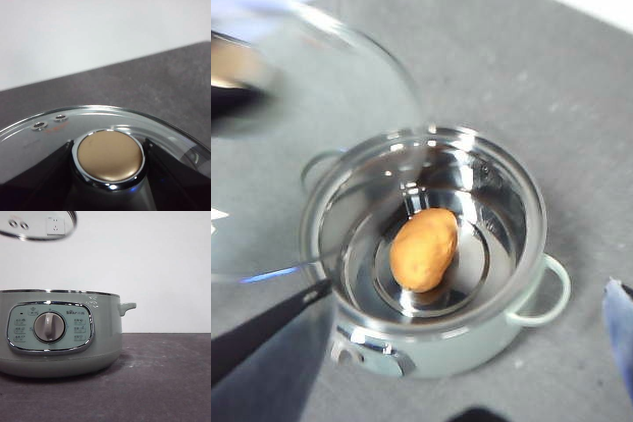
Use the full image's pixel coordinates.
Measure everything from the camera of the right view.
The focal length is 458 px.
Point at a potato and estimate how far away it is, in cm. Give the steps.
Pixel: (423, 250)
Opposite edges: (403, 288), (444, 209)
Size in the image = sqrt((444 - 403)**2 + (288 - 209)**2) = 89 px
Actual size ~ 9.3 cm
Distance from the camera = focal length * actual size / size in the image = 458 * 9.3 / 89 = 47.9 cm
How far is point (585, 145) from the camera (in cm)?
66.2
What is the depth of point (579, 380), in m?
0.49
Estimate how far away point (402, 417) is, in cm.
47.2
